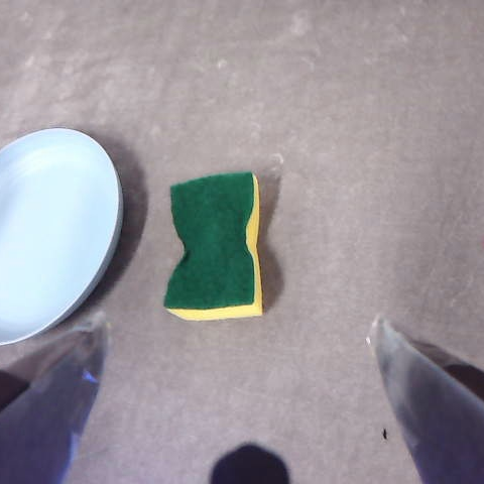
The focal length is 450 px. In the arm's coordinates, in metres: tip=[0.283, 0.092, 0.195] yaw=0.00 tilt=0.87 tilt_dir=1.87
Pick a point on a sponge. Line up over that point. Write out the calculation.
Sponge: pixel (216, 281)
Spot straight below the gripper: (342, 413)
Error right in the picture ≈ -0.071 m
Error up in the picture ≈ 0.081 m
Picture right, in the arm's axes = (cos(yaw), sin(yaw)) = (cos(0.00), sin(0.00)) = (1.000, 0.000)
Picture up, in the arm's axes = (-sin(yaw), cos(yaw)) = (0.000, 1.000)
Move = error right * picture right + error up * picture up = -0.071 * (1.000, 0.000) + 0.081 * (0.000, 1.000) = (-0.071, 0.081) m
Target = tip + move = (0.283, 0.092) + (-0.071, 0.081) = (0.212, 0.173) m
Distance to move = sqrt((-0.071)^2 + 0.081^2) = 0.108 m
Lined up already (within 0.02 m)? 0.108 >= 0.02, so no
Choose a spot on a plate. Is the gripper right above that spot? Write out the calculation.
Plate: pixel (31, 229)
Spot straight below the gripper: (342, 413)
Error right in the picture ≈ -0.272 m
Error up in the picture ≈ 0.168 m
Picture right, in the arm's axes = (cos(yaw), sin(yaw)) = (cos(0.00), sin(0.00)) = (1.000, 0.000)
Picture up, in the arm's axes = (-sin(yaw), cos(yaw)) = (0.000, 1.000)
Move = error right * picture right + error up * picture up = -0.272 * (1.000, 0.000) + 0.168 * (0.000, 1.000) = (-0.272, 0.168) m
Target = tip + move = (0.283, 0.092) + (-0.272, 0.168) = (0.011, 0.260) m
Distance to move = sqrt((-0.272)^2 + 0.168^2) = 0.320 m
Lined up (within 0.02 m)? 0.320 >= 0.02, so no
